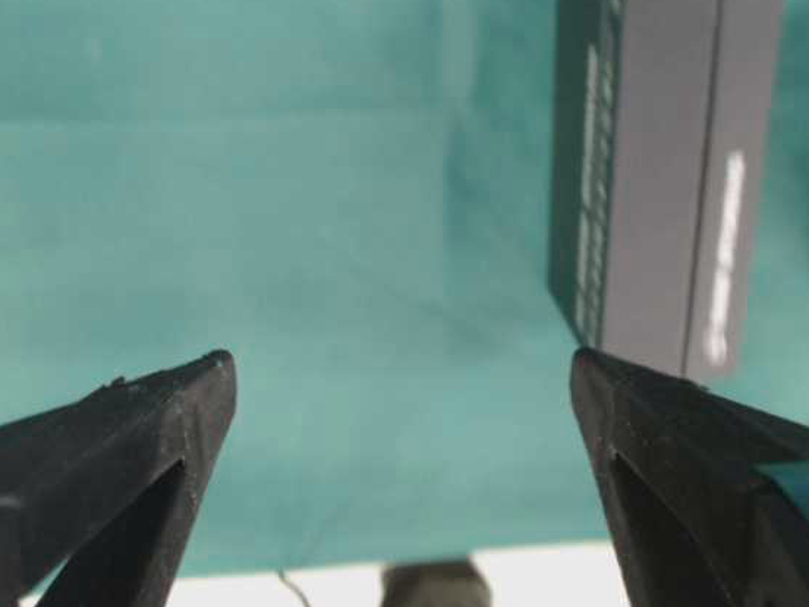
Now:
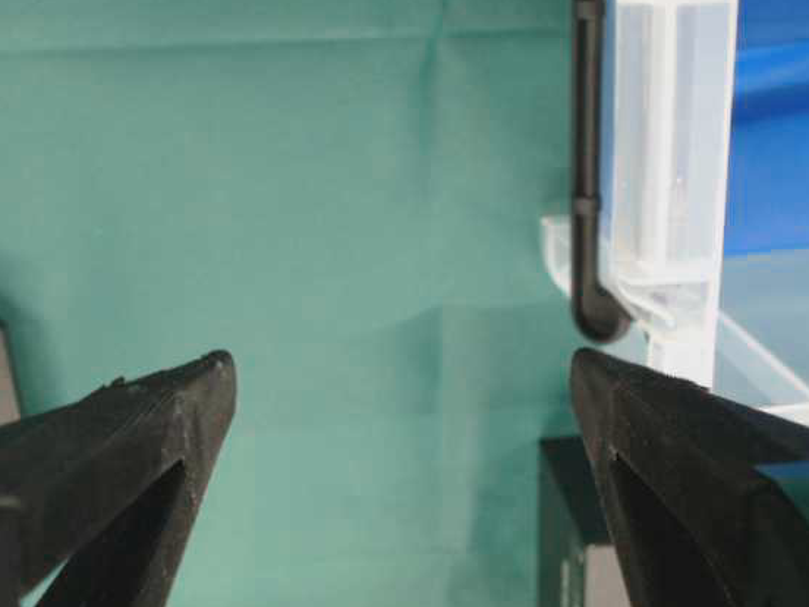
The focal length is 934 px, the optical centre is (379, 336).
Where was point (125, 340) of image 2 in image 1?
out of view
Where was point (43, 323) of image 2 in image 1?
out of view
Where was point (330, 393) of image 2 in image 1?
out of view
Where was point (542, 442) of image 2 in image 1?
out of view
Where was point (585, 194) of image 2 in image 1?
out of view
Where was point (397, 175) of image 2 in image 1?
out of view
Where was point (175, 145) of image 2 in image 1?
out of view
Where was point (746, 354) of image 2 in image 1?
out of view
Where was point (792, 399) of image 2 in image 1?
out of view
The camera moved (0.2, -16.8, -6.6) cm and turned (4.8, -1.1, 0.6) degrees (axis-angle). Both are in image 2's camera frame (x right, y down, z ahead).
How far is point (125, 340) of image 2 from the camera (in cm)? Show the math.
In image 1: out of view, so can't triangulate
Depth ≈ 40.7 cm
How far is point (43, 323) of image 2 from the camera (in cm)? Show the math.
In image 1: out of view, so can't triangulate
Depth ≈ 40.1 cm
